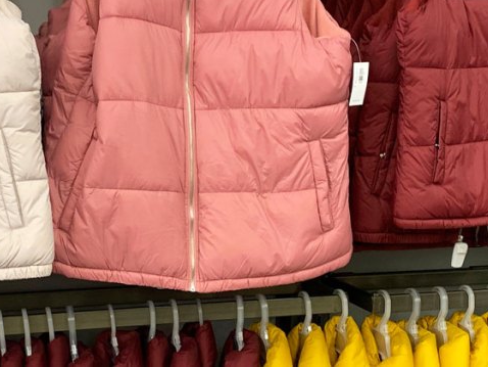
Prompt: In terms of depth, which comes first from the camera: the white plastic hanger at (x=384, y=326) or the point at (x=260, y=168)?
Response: The point at (x=260, y=168)

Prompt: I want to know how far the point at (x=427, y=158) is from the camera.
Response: Approx. 149 cm

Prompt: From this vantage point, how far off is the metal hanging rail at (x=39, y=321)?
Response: Approx. 153 cm

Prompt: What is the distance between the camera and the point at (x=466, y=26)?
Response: Approx. 151 cm

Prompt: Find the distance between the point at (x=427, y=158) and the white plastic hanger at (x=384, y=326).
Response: Approx. 32 cm

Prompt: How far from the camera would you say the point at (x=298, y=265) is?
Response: Approx. 138 cm

